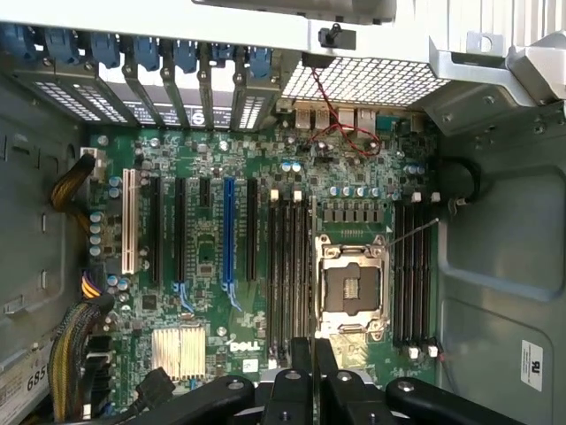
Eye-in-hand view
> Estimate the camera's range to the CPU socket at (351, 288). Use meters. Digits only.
0.329
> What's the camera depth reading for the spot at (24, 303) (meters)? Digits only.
0.210
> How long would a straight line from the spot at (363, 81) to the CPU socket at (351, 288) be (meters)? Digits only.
0.184
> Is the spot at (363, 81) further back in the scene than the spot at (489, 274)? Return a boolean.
false
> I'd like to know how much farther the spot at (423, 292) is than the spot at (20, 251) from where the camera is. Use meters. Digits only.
0.136
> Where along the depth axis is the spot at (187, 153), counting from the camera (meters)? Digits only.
0.304
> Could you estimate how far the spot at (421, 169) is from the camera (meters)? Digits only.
0.336
